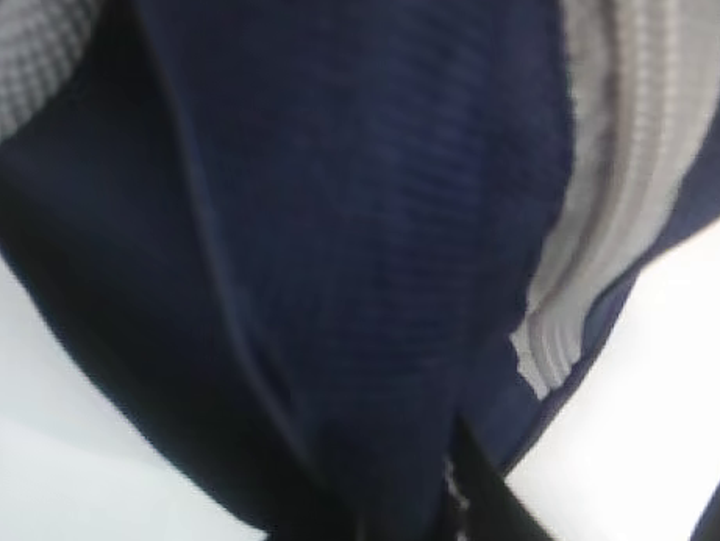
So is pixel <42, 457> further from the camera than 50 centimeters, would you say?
No
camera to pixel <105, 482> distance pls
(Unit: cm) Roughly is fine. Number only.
24
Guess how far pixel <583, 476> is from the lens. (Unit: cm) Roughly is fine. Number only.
26
